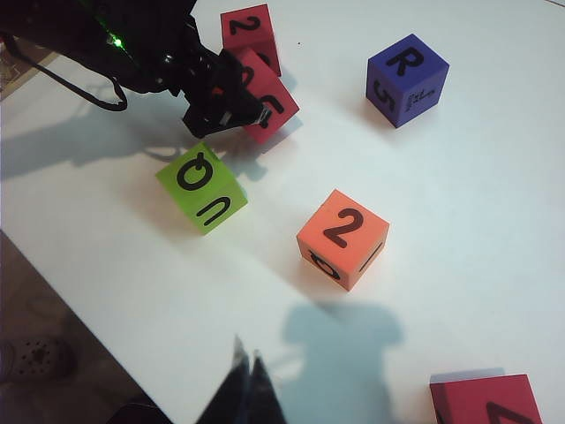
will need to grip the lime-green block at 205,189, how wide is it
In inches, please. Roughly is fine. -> Somewhere near 2 inches.
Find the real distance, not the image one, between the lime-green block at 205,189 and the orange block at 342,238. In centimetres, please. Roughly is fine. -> About 12 centimetres.
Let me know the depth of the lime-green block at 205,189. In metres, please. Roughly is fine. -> It's roughly 0.33 metres from the lens.
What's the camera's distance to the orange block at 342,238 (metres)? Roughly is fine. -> Maybe 0.30 metres.
